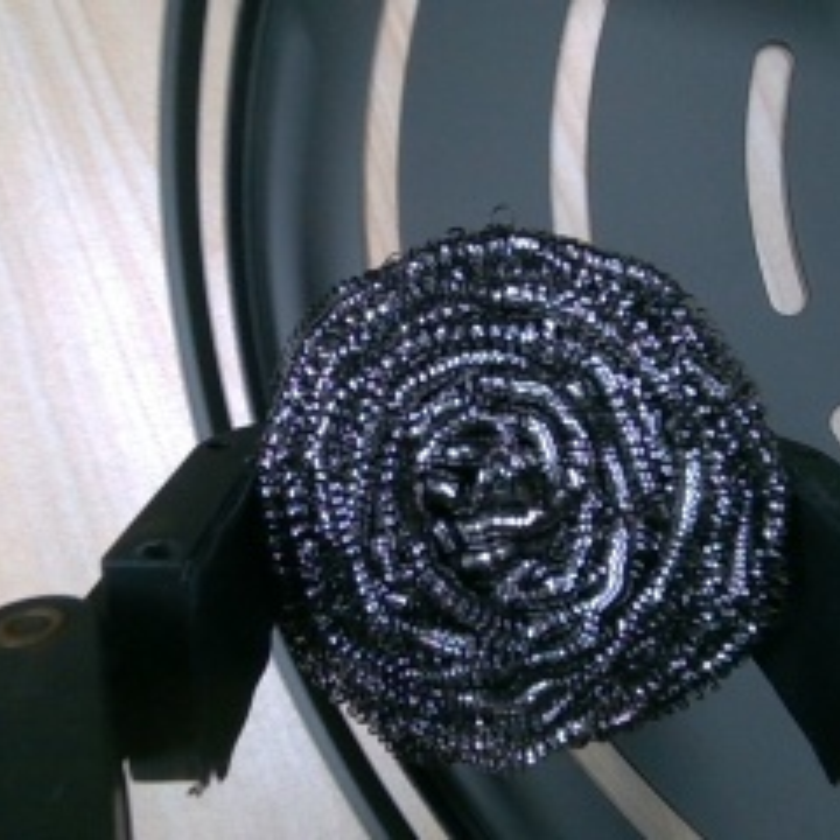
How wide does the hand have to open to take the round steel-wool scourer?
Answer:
4.6 centimeters.
